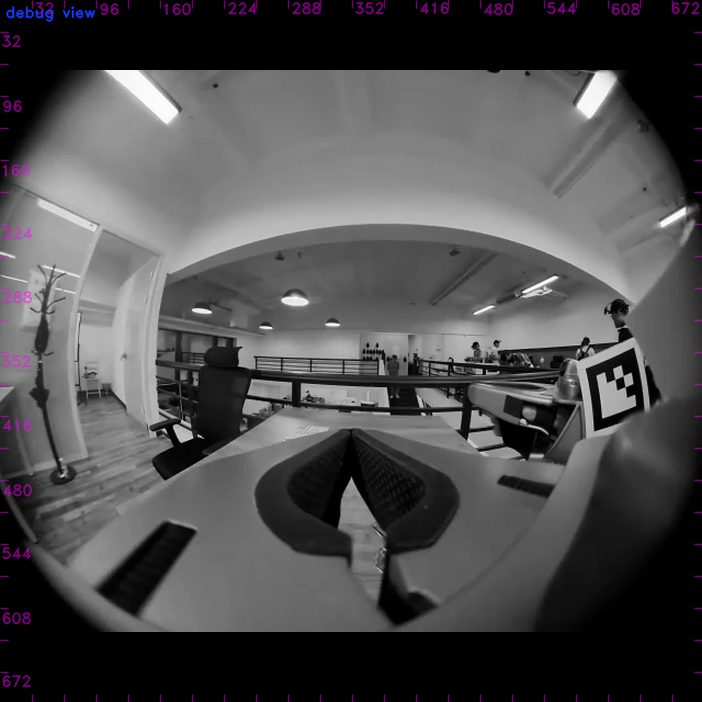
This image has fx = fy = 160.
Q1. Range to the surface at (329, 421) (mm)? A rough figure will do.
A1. 898 mm

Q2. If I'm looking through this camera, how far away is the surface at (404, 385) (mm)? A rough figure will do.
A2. 1145 mm

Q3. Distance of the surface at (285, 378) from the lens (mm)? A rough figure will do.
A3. 1273 mm

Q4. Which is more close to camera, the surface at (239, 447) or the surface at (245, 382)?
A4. The surface at (239, 447)

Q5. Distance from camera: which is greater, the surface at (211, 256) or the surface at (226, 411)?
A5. The surface at (211, 256)

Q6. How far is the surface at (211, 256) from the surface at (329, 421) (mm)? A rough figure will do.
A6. 2241 mm

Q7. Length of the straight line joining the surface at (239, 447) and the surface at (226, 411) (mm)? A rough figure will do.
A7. 701 mm

